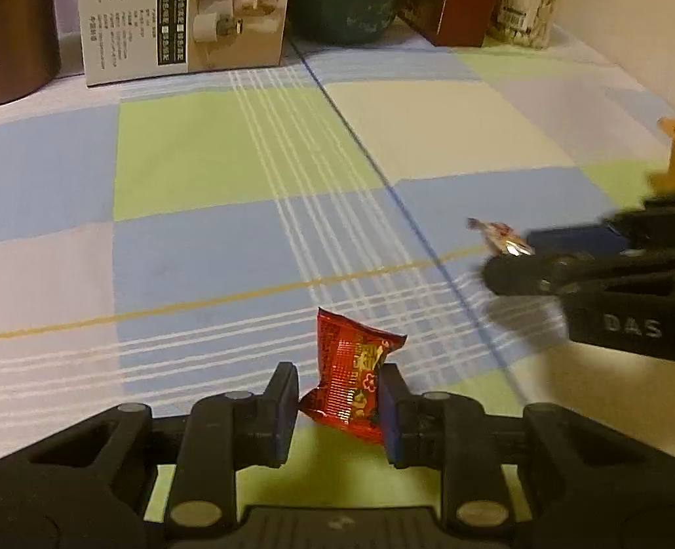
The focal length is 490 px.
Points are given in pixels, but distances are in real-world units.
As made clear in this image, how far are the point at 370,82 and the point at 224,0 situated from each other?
0.497 ft

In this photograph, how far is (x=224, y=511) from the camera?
0.209 ft

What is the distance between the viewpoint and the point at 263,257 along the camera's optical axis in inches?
10.48

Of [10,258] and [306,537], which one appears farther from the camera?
[10,258]

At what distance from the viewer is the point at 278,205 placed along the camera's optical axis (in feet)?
0.976

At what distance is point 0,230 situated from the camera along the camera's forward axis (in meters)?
0.250

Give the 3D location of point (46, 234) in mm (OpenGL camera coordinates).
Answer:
(-172, 22, -254)

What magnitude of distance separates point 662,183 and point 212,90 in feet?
1.360

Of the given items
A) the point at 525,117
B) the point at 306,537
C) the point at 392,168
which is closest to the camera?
the point at 306,537

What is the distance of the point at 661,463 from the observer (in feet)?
0.210

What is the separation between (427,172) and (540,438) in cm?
27.7

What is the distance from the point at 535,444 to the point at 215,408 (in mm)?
64

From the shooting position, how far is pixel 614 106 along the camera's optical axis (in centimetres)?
47.8

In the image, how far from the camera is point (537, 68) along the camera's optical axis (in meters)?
0.511

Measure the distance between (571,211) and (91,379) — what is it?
323mm

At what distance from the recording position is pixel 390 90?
418mm

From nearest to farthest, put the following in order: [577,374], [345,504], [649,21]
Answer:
[345,504] → [577,374] → [649,21]

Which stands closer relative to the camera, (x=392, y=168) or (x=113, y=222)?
(x=113, y=222)

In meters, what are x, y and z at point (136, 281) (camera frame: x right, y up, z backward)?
(-0.105, -0.004, -0.243)

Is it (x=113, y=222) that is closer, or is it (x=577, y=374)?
(x=577, y=374)

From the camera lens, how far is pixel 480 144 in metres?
0.373

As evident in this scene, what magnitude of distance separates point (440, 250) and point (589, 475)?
0.226 m

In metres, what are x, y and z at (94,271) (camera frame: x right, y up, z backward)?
(-0.130, 0.001, -0.242)
